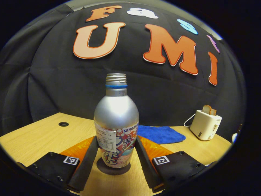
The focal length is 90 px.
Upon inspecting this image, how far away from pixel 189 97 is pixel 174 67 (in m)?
0.229

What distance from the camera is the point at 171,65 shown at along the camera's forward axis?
39.0 centimetres

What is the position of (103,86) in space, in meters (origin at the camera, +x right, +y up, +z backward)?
(-0.129, 0.063, -0.404)

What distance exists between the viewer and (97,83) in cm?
39.8

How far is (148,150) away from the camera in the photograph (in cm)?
9.1

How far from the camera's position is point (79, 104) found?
0.417 metres

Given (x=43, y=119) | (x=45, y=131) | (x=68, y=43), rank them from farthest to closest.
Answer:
(x=68, y=43) → (x=43, y=119) → (x=45, y=131)

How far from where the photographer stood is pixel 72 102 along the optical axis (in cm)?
40.9

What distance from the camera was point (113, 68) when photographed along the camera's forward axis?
386mm

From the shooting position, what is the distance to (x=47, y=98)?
1.202 feet

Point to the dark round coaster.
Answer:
(113, 169)

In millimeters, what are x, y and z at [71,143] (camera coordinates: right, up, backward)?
(-192, -178, -204)

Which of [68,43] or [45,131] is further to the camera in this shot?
[68,43]

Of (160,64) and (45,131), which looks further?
(160,64)

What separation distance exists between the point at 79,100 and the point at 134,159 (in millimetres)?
410

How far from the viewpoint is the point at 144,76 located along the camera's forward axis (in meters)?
0.404

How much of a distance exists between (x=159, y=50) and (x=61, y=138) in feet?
2.050

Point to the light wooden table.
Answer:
(36, 135)

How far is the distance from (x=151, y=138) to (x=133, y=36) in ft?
1.847

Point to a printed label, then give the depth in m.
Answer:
(107, 140), 0.095 m
